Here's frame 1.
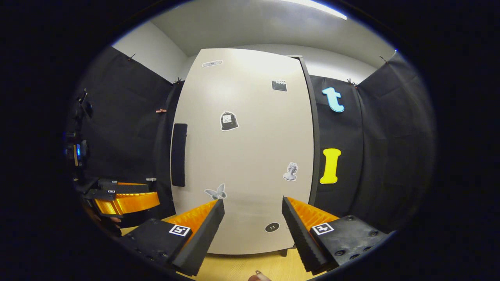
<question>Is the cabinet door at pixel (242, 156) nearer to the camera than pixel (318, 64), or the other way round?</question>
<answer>cabinet door at pixel (242, 156)</answer>
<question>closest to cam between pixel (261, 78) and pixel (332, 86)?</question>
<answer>pixel (261, 78)</answer>
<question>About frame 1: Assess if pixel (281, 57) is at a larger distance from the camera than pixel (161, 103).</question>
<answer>no</answer>
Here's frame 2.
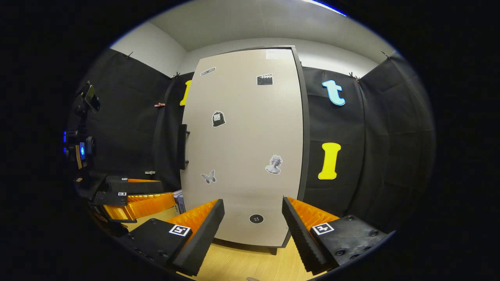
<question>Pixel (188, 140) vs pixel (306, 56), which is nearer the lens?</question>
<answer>pixel (188, 140)</answer>
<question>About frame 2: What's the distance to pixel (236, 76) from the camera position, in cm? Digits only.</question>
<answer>32.1</answer>
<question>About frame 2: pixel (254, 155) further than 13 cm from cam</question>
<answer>yes</answer>
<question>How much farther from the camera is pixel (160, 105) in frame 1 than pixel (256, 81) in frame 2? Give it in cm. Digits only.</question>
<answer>60.9</answer>
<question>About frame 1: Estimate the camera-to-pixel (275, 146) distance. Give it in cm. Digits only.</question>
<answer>29.5</answer>
